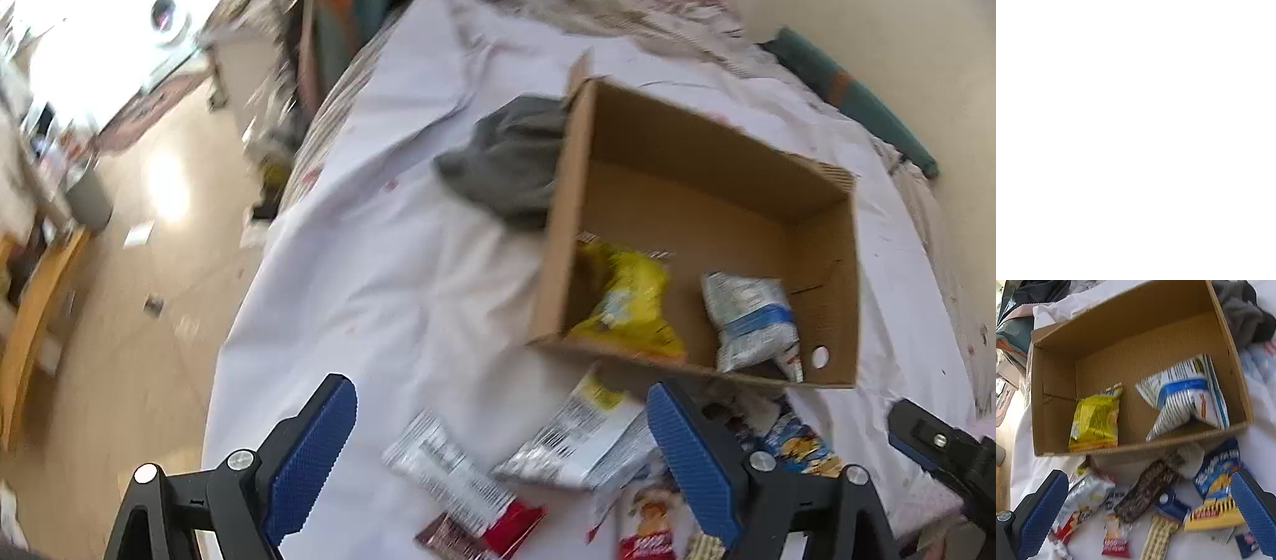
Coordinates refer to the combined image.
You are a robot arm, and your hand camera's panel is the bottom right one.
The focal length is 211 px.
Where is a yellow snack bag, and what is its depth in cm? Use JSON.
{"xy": [1094, 421], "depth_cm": 28.7}
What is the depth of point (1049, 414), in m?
0.30
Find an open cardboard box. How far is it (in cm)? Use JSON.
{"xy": [1240, 377], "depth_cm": 17.1}
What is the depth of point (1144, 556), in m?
0.20
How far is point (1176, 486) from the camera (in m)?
0.24
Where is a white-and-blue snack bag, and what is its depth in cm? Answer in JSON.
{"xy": [1185, 398], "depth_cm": 22.6}
